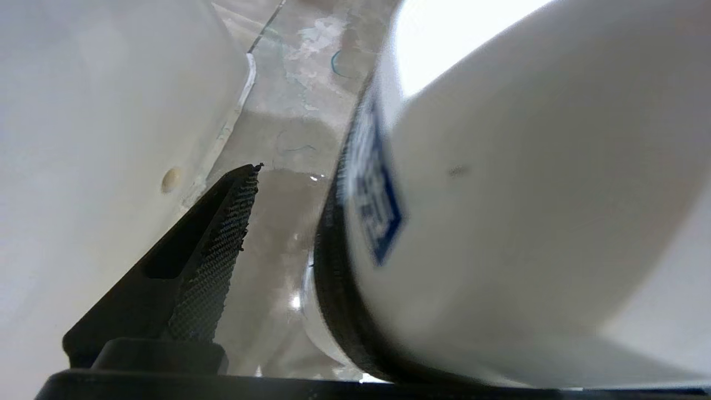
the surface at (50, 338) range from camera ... 16.1 centimeters
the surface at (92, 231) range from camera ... 16.4 centimeters
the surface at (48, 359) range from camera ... 16.4 centimeters
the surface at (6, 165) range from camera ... 11.9 centimeters
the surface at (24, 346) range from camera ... 14.8 centimeters
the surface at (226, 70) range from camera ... 24.6 centimeters
